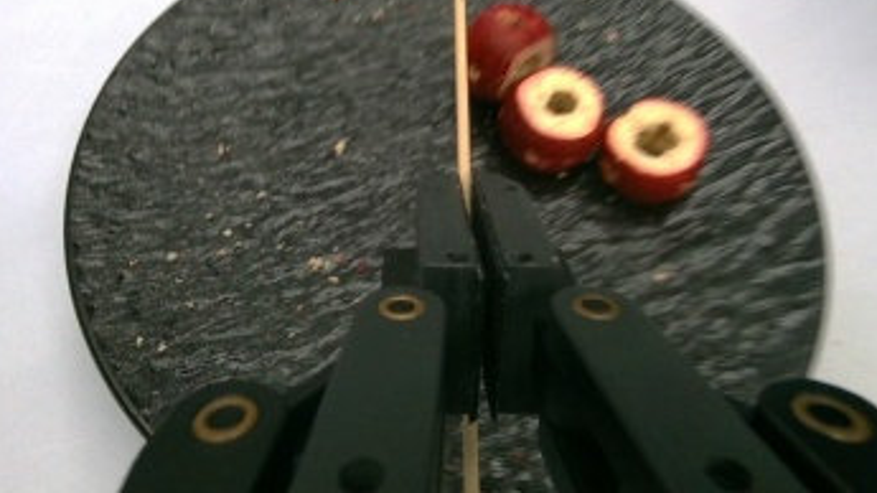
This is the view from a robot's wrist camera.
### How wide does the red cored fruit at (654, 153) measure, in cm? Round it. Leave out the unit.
3

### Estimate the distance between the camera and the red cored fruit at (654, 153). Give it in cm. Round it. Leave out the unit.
16

